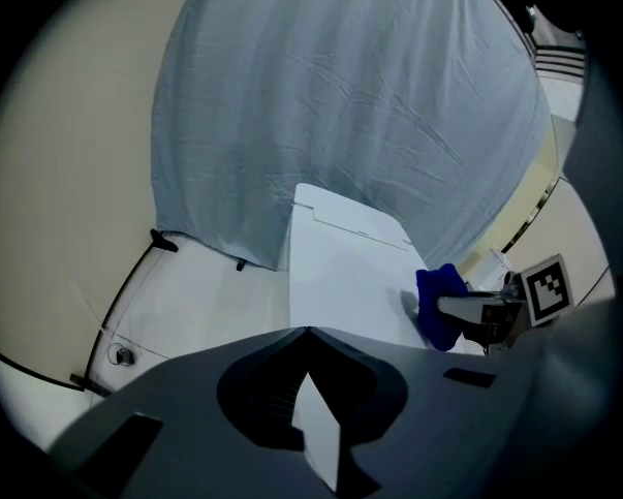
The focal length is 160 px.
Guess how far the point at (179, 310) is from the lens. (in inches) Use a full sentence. The z-distance from the camera to the point at (179, 310) is 19 inches.
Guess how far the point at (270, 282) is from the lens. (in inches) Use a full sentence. The z-distance from the camera to the point at (270, 282) is 27 inches.
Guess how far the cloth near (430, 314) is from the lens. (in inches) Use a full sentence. The z-distance from the camera to the cloth near (430, 314) is 8 inches.
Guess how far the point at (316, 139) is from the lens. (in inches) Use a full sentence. The z-distance from the camera to the point at (316, 139) is 18 inches.
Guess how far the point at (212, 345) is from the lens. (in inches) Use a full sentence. The z-distance from the camera to the point at (212, 345) is 18 inches.
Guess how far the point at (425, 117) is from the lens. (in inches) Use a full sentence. The z-distance from the camera to the point at (425, 117) is 15 inches.
